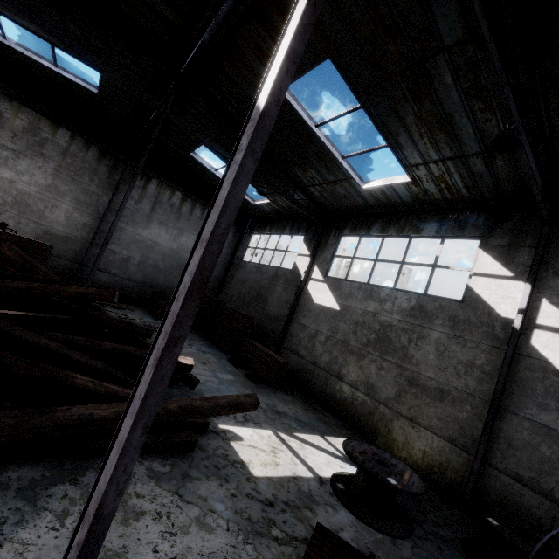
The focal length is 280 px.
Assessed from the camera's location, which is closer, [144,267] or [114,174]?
[114,174]

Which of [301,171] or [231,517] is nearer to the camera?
[231,517]

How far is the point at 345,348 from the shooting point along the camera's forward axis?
10.3 m

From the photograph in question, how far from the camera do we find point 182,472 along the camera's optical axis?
4242mm

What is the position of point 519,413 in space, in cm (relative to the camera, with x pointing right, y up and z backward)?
(543, -304, -633)

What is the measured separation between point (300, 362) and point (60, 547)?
9.60 m

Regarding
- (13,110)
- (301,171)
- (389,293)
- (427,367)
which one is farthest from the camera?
(13,110)

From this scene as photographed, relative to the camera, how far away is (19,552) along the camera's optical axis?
8.15ft

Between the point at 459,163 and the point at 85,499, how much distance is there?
994 centimetres

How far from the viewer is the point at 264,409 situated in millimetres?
7930

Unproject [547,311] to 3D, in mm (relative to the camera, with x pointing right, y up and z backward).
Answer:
(6289, -749, -6566)

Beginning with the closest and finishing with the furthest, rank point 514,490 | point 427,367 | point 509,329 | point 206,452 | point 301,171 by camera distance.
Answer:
point 206,452 → point 514,490 → point 509,329 → point 427,367 → point 301,171

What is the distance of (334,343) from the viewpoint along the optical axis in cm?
1077

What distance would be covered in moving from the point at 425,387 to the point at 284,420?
410 centimetres

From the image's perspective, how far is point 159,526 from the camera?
3.23 meters

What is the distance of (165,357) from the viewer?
6.03 ft

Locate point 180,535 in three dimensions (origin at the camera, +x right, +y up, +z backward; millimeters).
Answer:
(-1140, -2947, -3213)

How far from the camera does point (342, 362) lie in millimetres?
10227

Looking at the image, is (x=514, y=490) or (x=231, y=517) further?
(x=514, y=490)

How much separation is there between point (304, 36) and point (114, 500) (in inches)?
137

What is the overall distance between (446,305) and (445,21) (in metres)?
6.57

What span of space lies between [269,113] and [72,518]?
14.4 ft

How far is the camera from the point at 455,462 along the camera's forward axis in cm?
687
